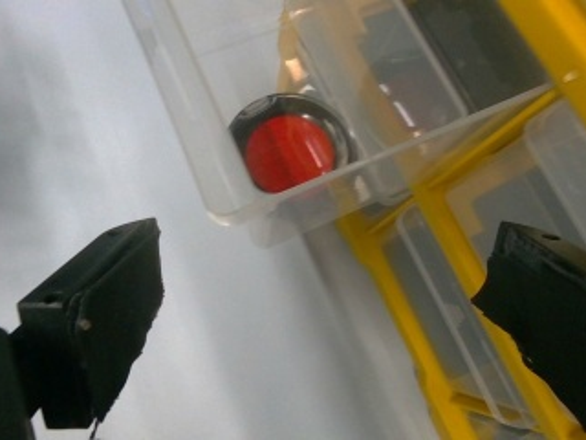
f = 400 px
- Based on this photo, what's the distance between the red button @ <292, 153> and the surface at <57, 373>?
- 0.143 m.
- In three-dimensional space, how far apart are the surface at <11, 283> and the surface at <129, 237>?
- 0.248 m.
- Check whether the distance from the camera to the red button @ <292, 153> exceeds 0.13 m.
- Yes.
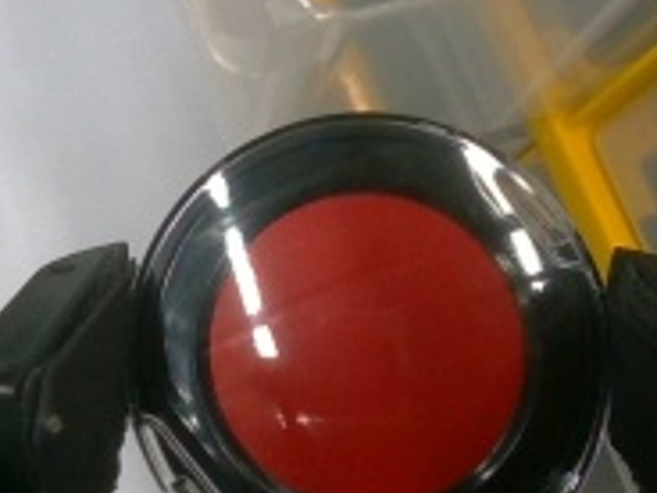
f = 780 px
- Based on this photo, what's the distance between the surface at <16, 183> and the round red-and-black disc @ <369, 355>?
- 0.241 m.
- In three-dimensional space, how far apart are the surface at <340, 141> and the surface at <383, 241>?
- 0.012 m.
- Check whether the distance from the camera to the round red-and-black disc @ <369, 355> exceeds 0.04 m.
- Yes.
